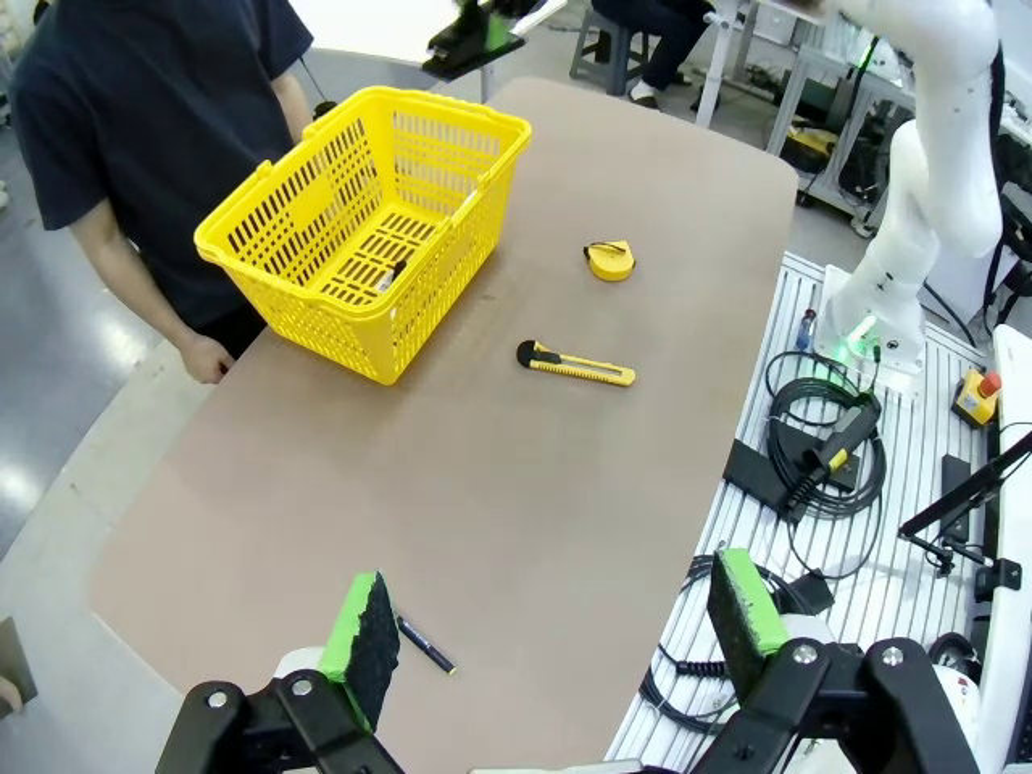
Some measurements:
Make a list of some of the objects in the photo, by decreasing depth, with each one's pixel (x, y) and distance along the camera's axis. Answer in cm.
- gray stool: [610, 63], 252.6 cm
- yellow plastic basket: [353, 245], 78.8 cm
- yellow tape measure: [611, 262], 77.1 cm
- yellow utility knife: [532, 355], 69.9 cm

